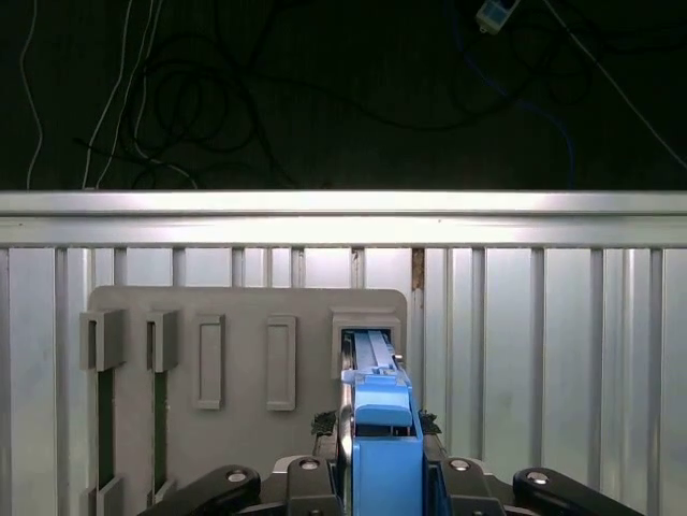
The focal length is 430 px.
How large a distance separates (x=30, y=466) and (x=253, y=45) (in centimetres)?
108.4

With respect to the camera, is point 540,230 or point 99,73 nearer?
point 540,230

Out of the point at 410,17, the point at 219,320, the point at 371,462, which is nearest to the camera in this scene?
the point at 371,462

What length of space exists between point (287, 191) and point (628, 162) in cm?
116.9

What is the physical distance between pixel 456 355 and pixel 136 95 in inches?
45.81

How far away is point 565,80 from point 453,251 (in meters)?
1.078

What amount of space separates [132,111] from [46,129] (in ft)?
0.791

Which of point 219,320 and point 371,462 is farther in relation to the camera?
point 219,320

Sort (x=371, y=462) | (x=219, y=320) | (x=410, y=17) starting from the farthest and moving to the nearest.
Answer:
(x=410, y=17)
(x=219, y=320)
(x=371, y=462)

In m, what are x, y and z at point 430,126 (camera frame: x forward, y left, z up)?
(1.107, -0.229, 0.357)

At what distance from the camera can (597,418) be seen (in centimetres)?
28.3

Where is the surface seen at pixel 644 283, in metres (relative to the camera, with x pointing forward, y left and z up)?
(0.282, -0.202, -0.013)

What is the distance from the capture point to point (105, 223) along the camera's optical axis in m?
0.283

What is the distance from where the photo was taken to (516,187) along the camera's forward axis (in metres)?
1.113

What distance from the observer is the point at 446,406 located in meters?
0.284

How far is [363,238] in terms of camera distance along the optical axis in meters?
0.282

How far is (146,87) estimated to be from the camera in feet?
3.675

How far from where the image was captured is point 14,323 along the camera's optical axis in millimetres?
283

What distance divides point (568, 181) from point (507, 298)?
3.251ft

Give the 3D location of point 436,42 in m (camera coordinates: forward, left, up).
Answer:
(1.101, -0.243, 0.576)

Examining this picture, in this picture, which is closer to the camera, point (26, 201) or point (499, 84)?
point (26, 201)

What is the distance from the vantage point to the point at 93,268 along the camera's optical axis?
28.2 centimetres

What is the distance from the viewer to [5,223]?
28.2 cm
